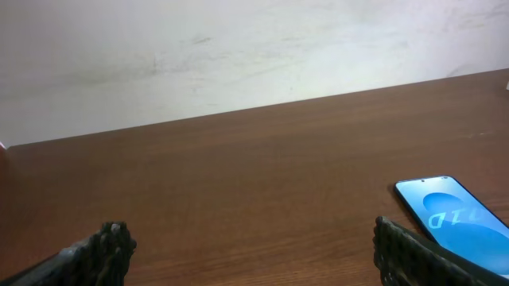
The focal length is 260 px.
> Right or left: which way to slide the gripper toward the phone?
Right
> How much further along its pointing direction must the tool tip go to reach the level of the phone (millimetres)?
Approximately 136 mm
